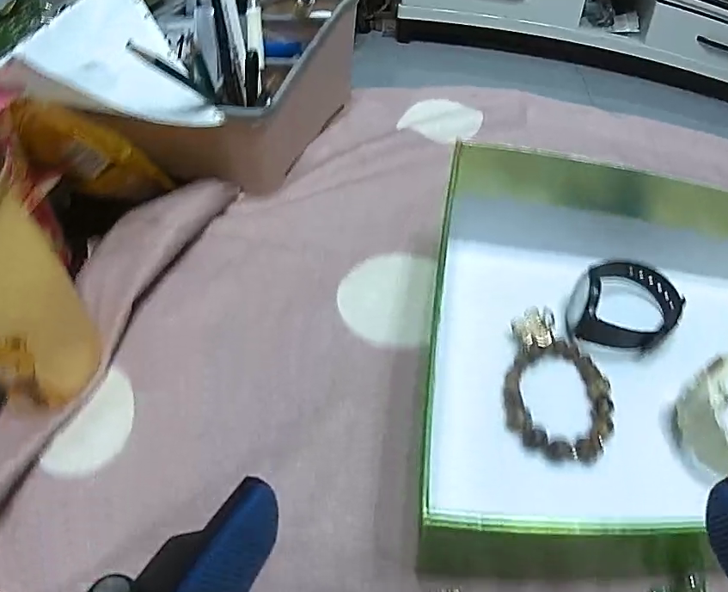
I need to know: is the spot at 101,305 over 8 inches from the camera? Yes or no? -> Yes
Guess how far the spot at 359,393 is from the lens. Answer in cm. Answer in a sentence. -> In camera coordinates, the spot at 359,393 has a depth of 25.4 centimetres.
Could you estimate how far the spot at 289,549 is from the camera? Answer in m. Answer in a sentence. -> The range from the camera to the spot at 289,549 is 0.202 metres.
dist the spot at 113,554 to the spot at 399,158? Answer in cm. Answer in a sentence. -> The vector from the spot at 113,554 to the spot at 399,158 has a length of 32.1 centimetres.
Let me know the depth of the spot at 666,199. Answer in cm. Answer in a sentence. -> Looking through the camera, the spot at 666,199 is about 26.8 centimetres away.
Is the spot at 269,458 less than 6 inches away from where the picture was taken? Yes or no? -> No
